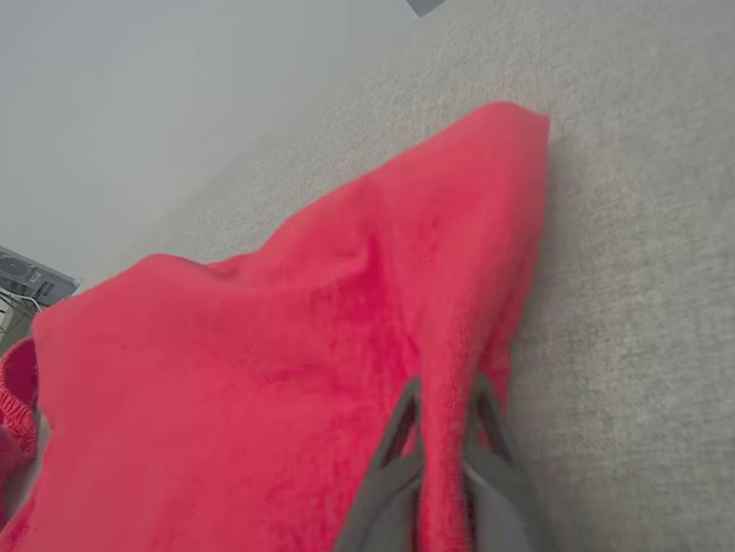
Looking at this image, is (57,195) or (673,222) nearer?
(673,222)

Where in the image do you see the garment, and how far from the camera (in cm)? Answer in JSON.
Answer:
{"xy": [246, 398], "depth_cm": 13.8}

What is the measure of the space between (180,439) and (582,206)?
4.84 inches

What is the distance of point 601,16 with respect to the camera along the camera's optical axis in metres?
0.153

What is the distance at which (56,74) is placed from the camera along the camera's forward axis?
0.730m

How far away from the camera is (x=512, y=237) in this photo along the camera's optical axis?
4.15 inches

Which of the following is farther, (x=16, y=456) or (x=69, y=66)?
(x=69, y=66)

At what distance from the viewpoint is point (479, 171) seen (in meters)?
0.116

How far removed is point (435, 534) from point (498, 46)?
173 mm

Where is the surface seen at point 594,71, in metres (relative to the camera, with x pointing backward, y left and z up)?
(-0.140, -0.063, 0.057)

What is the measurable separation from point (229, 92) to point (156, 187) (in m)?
0.264

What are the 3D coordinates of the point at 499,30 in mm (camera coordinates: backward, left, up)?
(-195, -49, 91)

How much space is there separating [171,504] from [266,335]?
0.163 feet

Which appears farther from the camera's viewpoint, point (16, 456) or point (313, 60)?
point (313, 60)

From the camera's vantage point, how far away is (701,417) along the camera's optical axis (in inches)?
2.95

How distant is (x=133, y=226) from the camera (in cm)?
99.0

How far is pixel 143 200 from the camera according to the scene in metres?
0.927

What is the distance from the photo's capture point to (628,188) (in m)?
0.110
